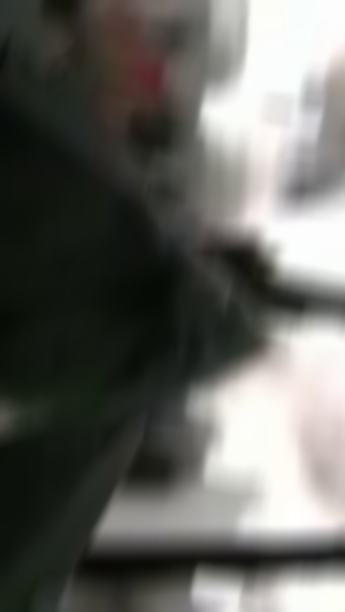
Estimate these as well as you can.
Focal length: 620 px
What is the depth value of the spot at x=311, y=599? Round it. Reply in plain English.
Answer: Roughly 3.4 m from the viewpoint.
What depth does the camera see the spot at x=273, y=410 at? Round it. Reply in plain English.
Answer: Roughly 3.8 m from the viewpoint.
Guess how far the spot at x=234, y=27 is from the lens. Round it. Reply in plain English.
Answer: About 4.8 m from the camera.
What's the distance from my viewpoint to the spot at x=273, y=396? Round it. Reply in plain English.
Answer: The depth is 3.8 m.
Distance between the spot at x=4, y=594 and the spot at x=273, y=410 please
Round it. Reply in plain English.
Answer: approx 3.9 m
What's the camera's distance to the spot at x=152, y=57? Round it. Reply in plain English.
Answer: 5.2 m.
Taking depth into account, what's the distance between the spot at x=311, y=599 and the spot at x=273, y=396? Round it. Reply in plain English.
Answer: roughly 1.1 m
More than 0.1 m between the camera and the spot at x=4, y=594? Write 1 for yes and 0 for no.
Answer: 0
